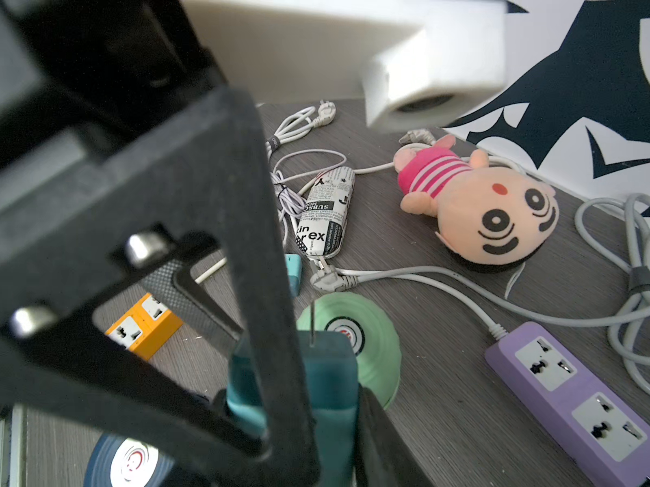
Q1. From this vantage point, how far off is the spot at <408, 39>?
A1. approx. 68 millimetres

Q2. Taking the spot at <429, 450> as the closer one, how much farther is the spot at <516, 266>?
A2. approx. 98 millimetres

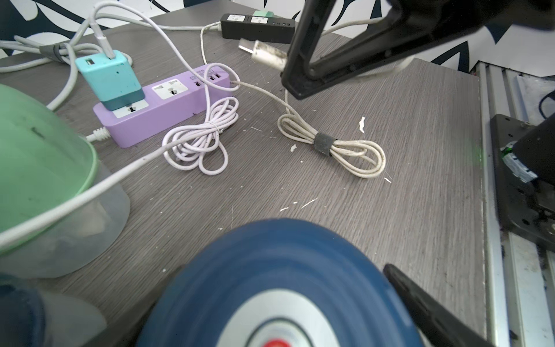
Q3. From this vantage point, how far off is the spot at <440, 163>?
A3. approx. 247 millimetres

